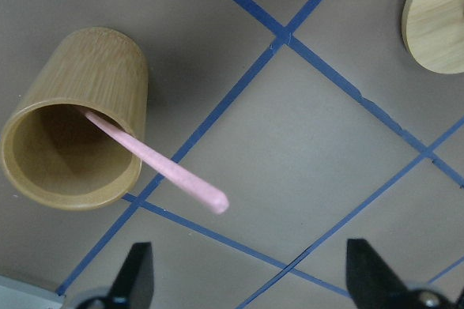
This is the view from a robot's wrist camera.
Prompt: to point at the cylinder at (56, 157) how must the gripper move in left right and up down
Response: 13.0 centimeters left, 2.2 centimeters up

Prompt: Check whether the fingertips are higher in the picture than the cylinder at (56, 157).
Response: no

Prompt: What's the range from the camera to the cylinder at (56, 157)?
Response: 26.2 centimeters

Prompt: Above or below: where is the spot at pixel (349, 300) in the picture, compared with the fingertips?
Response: below

